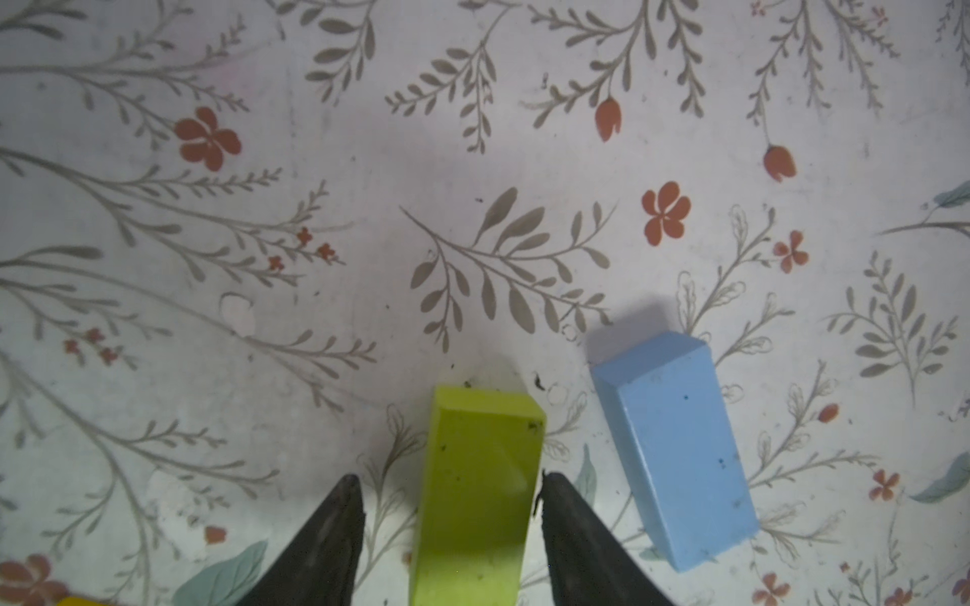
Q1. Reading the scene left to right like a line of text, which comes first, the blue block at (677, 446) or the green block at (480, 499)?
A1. the green block

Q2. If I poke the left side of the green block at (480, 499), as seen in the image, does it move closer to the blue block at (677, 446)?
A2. yes

